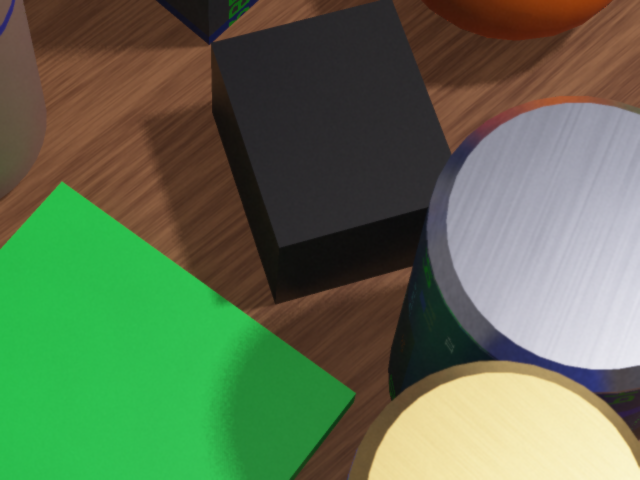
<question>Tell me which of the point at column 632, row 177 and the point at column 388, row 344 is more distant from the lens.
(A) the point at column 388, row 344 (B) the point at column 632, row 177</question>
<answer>(A) the point at column 388, row 344</answer>
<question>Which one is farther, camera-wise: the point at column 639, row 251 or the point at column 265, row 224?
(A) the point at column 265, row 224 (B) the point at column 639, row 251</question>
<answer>(A) the point at column 265, row 224</answer>
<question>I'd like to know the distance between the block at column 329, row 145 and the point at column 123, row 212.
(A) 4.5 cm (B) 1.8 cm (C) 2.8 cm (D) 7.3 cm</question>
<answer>(D) 7.3 cm</answer>
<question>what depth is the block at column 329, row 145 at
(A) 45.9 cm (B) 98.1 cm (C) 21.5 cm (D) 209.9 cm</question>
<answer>(A) 45.9 cm</answer>
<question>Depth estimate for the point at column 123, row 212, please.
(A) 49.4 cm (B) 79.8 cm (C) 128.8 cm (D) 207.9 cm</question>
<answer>(A) 49.4 cm</answer>
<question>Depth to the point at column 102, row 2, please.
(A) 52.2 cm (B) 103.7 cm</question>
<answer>(A) 52.2 cm</answer>
